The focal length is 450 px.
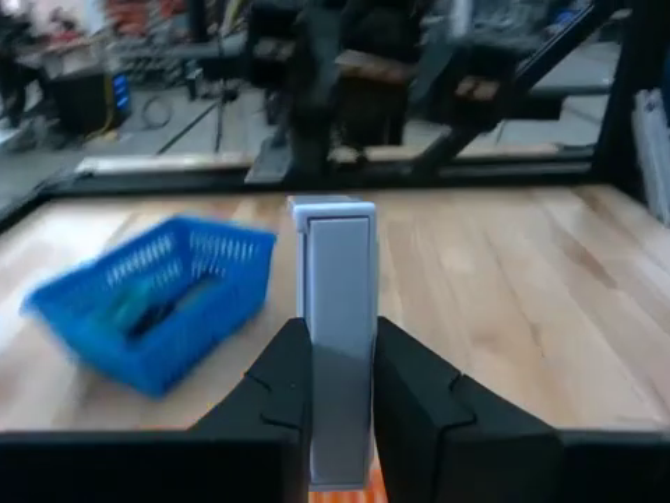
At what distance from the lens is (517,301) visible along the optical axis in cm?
36.4

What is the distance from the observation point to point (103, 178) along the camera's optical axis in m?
0.61

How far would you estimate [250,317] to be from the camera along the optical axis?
1.150 ft

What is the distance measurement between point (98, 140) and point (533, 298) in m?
4.33

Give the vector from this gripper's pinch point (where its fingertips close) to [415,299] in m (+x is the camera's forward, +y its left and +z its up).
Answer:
(0.260, -0.062, -0.019)

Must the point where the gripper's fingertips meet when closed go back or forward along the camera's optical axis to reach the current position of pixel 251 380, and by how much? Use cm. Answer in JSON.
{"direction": "back", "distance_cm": 3.8}

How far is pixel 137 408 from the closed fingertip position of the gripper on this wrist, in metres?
0.22

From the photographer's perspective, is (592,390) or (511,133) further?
(511,133)

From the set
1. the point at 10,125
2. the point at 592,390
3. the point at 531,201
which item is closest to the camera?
the point at 592,390

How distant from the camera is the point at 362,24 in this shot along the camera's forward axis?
1.032ft

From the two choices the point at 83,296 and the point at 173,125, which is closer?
the point at 83,296

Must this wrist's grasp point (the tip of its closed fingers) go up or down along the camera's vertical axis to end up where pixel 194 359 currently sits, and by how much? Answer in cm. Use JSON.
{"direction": "down", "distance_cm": 5.3}

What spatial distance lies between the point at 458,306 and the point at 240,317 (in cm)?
16.8

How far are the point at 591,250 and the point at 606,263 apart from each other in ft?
0.08

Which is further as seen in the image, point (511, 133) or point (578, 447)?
point (511, 133)

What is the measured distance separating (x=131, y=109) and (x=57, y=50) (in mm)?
840

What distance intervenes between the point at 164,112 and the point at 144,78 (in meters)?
0.51

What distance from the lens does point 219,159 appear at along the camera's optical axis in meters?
0.66

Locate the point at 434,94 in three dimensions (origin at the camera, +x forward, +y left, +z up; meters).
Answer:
(0.303, -0.065, 0.103)

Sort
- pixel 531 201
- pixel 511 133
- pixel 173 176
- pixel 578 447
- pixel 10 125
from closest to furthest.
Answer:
pixel 578 447 < pixel 531 201 < pixel 173 176 < pixel 511 133 < pixel 10 125

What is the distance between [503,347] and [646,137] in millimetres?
338

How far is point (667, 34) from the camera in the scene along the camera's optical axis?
483 millimetres

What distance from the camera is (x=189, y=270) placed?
0.40m

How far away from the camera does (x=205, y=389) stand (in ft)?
0.94

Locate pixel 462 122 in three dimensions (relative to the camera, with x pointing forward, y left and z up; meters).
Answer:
(0.335, -0.091, 0.093)

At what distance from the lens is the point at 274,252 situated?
445 mm

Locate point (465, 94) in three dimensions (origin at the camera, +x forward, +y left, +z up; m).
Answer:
(0.326, -0.091, 0.111)
